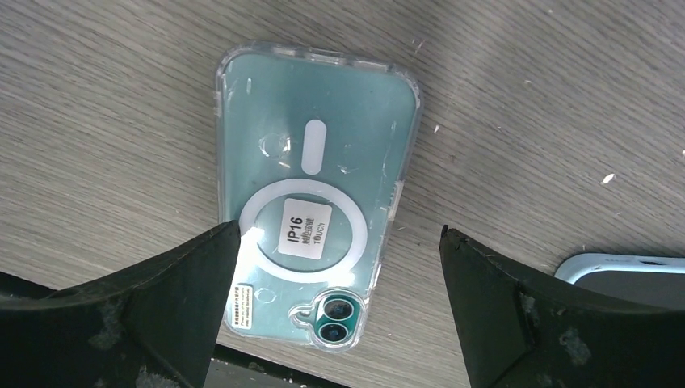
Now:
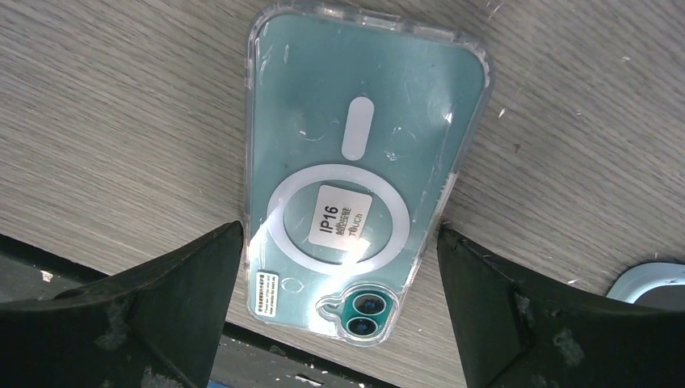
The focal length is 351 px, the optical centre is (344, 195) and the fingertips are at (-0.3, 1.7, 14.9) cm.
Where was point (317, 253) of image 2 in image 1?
[287, 262]
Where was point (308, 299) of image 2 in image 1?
[282, 308]
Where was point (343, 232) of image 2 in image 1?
[308, 241]
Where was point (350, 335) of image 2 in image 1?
[323, 342]
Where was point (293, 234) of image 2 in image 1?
[264, 245]
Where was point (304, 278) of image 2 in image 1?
[277, 288]
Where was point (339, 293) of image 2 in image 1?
[310, 301]
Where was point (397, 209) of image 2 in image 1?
[354, 217]
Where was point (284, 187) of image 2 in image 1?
[253, 202]
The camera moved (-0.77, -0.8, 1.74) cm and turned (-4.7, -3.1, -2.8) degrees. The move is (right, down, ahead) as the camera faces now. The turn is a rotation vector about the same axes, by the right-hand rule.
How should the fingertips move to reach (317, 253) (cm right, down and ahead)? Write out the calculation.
In image 1: (287, 262)
Lens distortion: small
With the camera's turn undone = (287, 262) rotated by (4.7, 3.1, 2.8) degrees = (304, 230)
Parallax in y = 230 − 253 = -23 px
Pixels from centre = 230 − 195 = 35 px
Depth = (focal length × move down − pixels from centre × move ahead) / parallax = (351 × (-0.8) − 35 × 1.74) / (-23) = (-280.8 − 60.9) / (-23) = -341.7 / (-23) = 14.9 cm
Right of the camera = (x − centre x) × depth / focal length = (317 − 344) × 14.9 / 351 = -1.1 cm
Down from the camera = (y − centre y) × depth / focal length = (253 − 195) × 14.9 / 351 = 2.5 cm
From the fingertips = (right, down, depth) − fingertips = (-1.1, 2.5, 14.9) − (-0.3, 1.7, 14.9) = (-0.8, 0.8, 0.0) cm
Between the fingers? yes
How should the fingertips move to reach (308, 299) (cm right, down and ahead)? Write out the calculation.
In image 1: (282, 308)
Lens distortion: small
With the camera's turn undone = (282, 308) rotated by (4.7, 3.1, 2.8) degrees = (298, 274)
Parallax in y = 274 − 299 = -25 px
Pixels from centre = 274 − 195 = 79 px
Depth = (focal length × move down − pixels from centre × move ahead) / parallax = (351 × (-0.8) − 79 × 1.74) / (-25) = (-280.8 − 137.46) / (-25) = -418.26 / (-25) = 16.7 cm
Right of the camera = (x − centre x) × depth / focal length = (308 − 344) × 16.7 / 351 = -1.7 cm
Down from the camera = (y − centre y) × depth / focal length = (299 − 195) × 16.7 / 351 = 4.9 cm
From the fingertips = (right, down, depth) − fingertips = (-1.7, 4.9, 16.7) − (-0.3, 1.7, 14.9) = (-1.4, 3.2, 1.8) cm
Between the fingers? no
